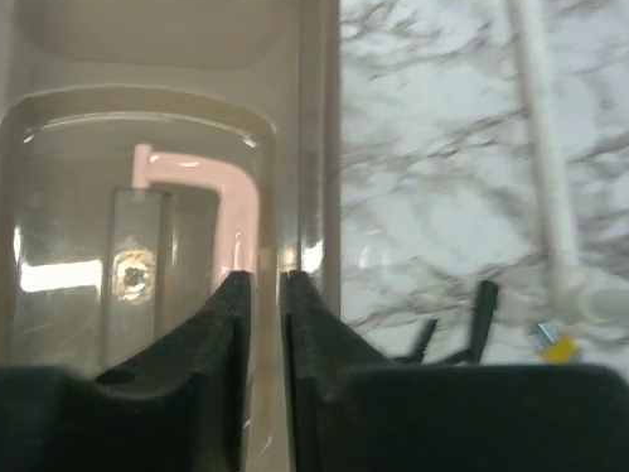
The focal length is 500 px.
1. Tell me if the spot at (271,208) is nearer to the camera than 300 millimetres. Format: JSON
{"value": true}
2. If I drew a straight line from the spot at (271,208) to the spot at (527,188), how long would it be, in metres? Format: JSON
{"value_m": 0.353}
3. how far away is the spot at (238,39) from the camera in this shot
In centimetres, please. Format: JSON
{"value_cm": 23.8}
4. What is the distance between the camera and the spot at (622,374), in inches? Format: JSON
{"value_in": 19.6}
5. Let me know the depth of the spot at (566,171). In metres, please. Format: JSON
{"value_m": 0.485}
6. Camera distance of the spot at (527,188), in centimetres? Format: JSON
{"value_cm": 49.9}
